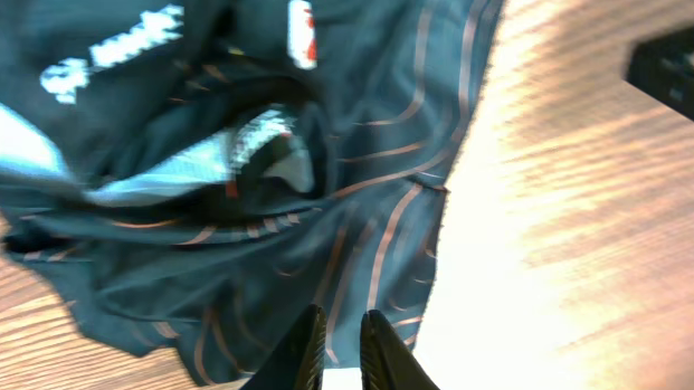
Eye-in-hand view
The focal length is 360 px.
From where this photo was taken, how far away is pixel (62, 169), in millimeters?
I'd estimate 163 millimeters.

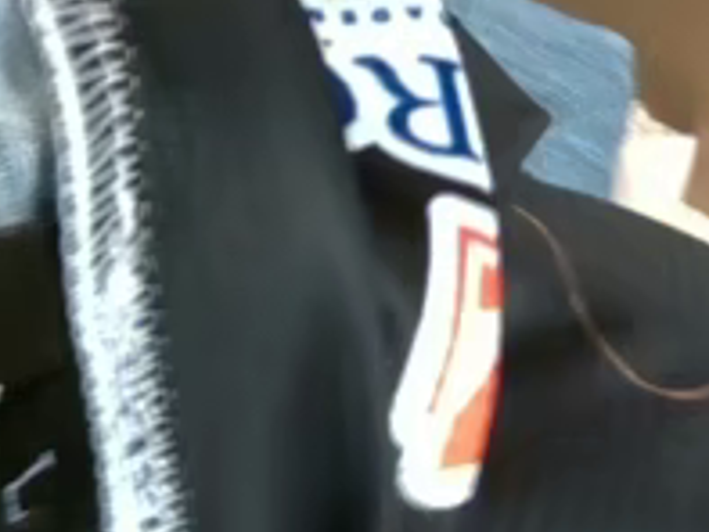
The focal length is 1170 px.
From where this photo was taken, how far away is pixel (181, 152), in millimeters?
I'd estimate 94 millimeters.

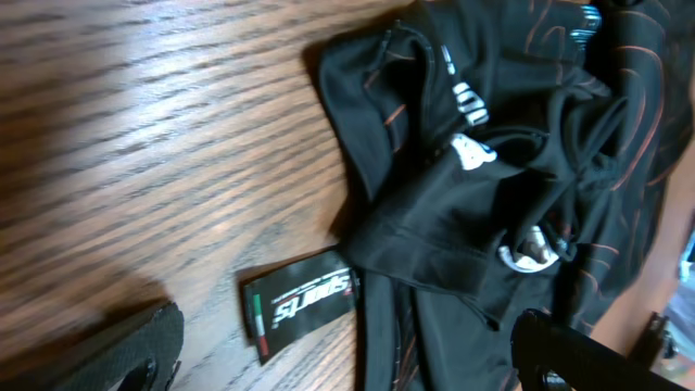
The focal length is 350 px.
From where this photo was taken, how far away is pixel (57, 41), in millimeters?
I'd estimate 71 millimeters.

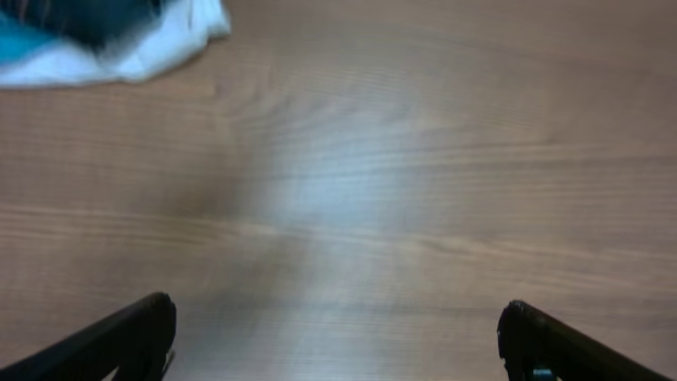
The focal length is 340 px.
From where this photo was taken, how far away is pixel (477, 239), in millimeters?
I'd estimate 361 millimeters.

